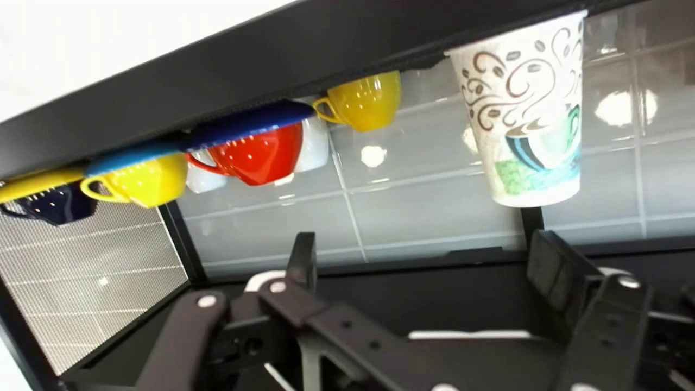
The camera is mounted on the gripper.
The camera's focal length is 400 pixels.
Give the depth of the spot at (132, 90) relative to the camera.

309 millimetres

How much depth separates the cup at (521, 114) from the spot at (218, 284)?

490 millimetres

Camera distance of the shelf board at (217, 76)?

275 millimetres

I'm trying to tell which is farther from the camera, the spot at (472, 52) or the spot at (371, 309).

The spot at (371, 309)

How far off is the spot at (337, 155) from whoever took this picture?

620 millimetres

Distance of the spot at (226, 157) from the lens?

388 millimetres

